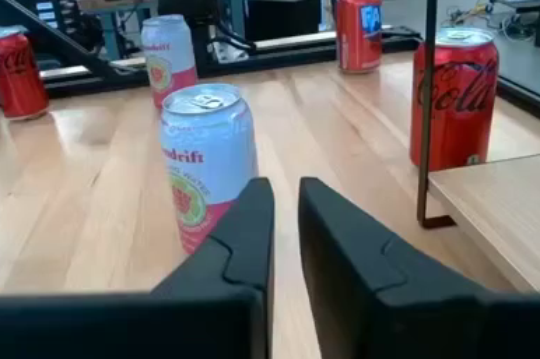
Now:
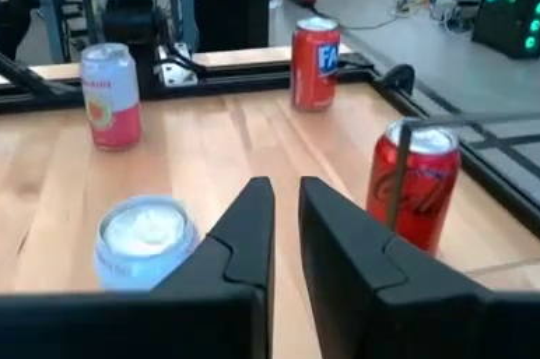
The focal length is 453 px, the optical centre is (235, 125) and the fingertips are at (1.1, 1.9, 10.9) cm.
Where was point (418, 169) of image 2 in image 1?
[455, 63]
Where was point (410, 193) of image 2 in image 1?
[450, 89]
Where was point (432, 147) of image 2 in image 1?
[468, 43]
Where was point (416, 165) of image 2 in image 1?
[451, 59]
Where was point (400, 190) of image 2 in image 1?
[439, 85]
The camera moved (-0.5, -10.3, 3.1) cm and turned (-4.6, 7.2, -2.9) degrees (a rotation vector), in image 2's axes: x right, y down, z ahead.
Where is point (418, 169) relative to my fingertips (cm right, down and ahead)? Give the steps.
In image 1: (455, 63)
Lens distortion: small
With the camera's turn undone = (455, 63) rotated by (4.6, -7.2, 2.9) degrees = (394, 39)
Shift in y = 39 − 169 = -130 px
Pixels from centre = 39 − 125 = -86 px
Depth = (focal length × move down − pixels from centre × move ahead) ÷ shift = (453 × (-10.3) − (-86) × 3.1) ÷ (-130) = (-4665.9 − (-266.6)) ÷ (-130) = -4399.3 ÷ (-130) = 33.8 cm
Right of the camera = (x − centre x) × depth ÷ focal length = (418 − 235) × 33.8 ÷ 453 = 13.7 cm
Down from the camera = (y − centre y) × depth ÷ focal length = (169 − 125) × 33.8 ÷ 453 = 3.3 cm
From the fingertips = (right, down, depth) − fingertips = (13.7, 3.3, 33.8) − (1.1, 1.9, 10.9) = (12.6, 1.4, 22.9) cm
Between the fingers? no
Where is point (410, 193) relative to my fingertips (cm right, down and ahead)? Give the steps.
In image 1: (450, 89)
Lens distortion: small
With the camera's turn undone = (450, 89) rotated by (4.6, -7.2, 2.9) degrees = (388, 64)
Shift in y = 64 − 193 = -129 px
Pixels from centre = 64 − 125 = -61 px
Depth = (focal length × move down − pixels from centre × move ahead) ÷ shift = (453 × (-10.3) − (-61) × 3.1) ÷ (-129) = (-4665.9 − (-189.1)) ÷ (-129) = -4476.8 ÷ (-129) = 34.7 cm
Right of the camera = (x − centre x) × depth ÷ focal length = (410 − 235) × 34.7 ÷ 453 = 13.4 cm
Down from the camera = (y − centre y) × depth ÷ focal length = (193 − 125) × 34.7 ÷ 453 = 5.2 cm
From the fingertips = (right, down, depth) − fingertips = (13.4, 5.2, 34.7) − (1.1, 1.9, 10.9) = (12.3, 3.3, 23.8) cm
Between the fingers? no
